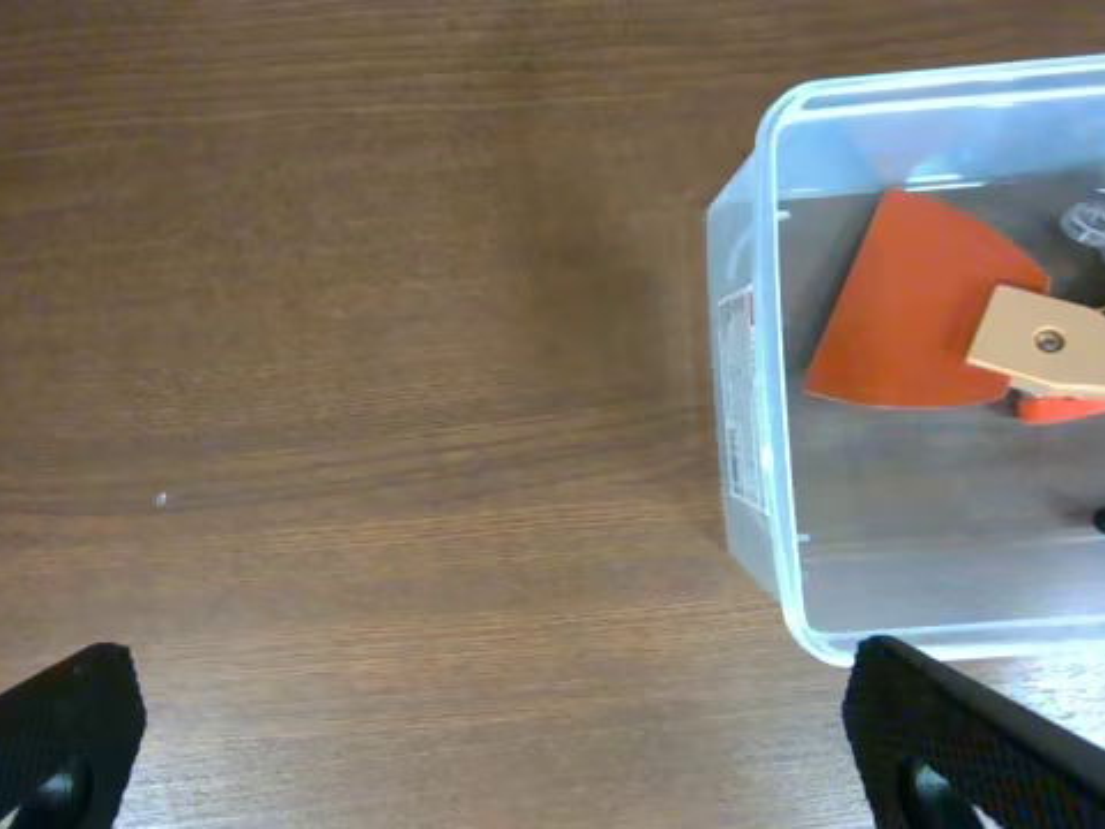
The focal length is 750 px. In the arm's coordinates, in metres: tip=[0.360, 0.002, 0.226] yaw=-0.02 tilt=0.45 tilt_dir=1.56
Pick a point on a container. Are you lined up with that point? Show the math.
Container: at (915, 537)
Spot straight below the gripper: (499, 492)
Offset right in the image ~ 0.185 m
Offset up in the image ~ -0.018 m
Image right, in the arm's axes = (cos(yaw), sin(yaw)) = (cos(-0.02), sin(-0.02)) = (1.000, -0.020)
Image up, in the arm's axes = (-sin(yaw), cos(yaw)) = (0.020, 1.000)
Move = offset right * image right + offset up * image up = 0.185 * (1.000, -0.020) + (-0.018) * (0.020, 1.000) = (0.185, -0.022) m
Target = tip + move = (0.360, 0.002) + (0.185, -0.022) = (0.545, -0.020) m
Length of the move = sqrt(0.185**2 + (-0.022)**2) = 0.186 m
Lined up (within 0.02 m)? 0.186 >= 0.02, so no
